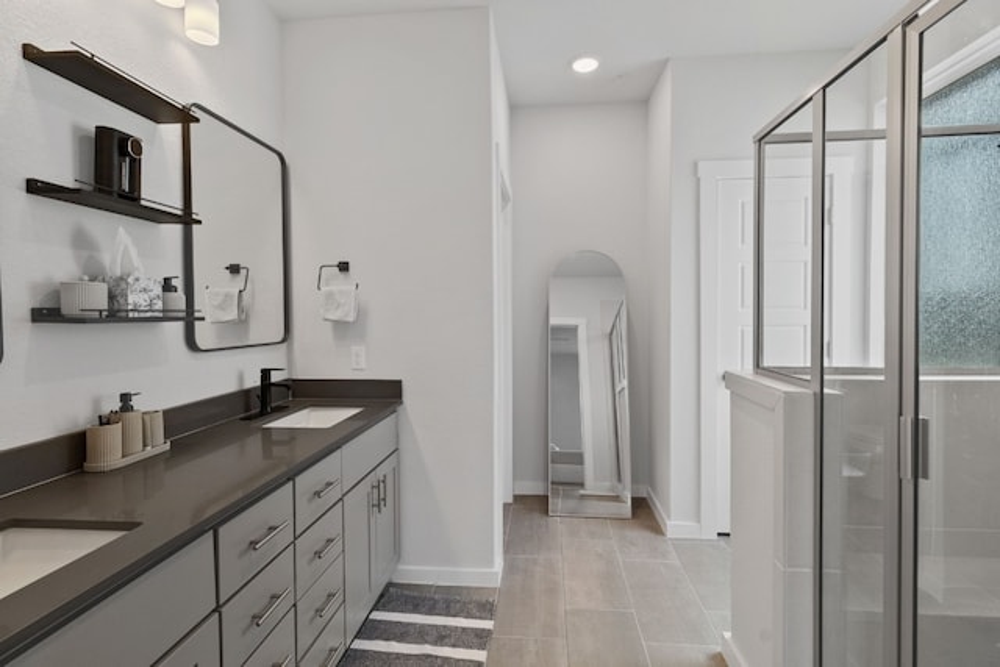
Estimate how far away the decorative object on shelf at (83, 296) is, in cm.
148.8
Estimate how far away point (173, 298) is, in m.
1.812
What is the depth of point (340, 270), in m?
2.750
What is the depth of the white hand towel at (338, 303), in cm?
264.3
